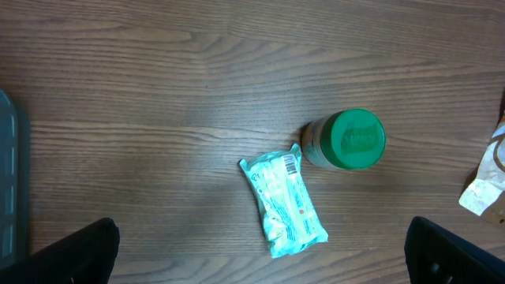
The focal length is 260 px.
Longest side of the green-lidded jar — how long? No need to be exact. 4 in
Which one is closer up, the teal packet or the green-lidded jar? the green-lidded jar
5.4 in: is the green-lidded jar wider than that? nope
Along the viewing direction, how far away is the barcode @ (289, 165)? No need to be exact. 13 in
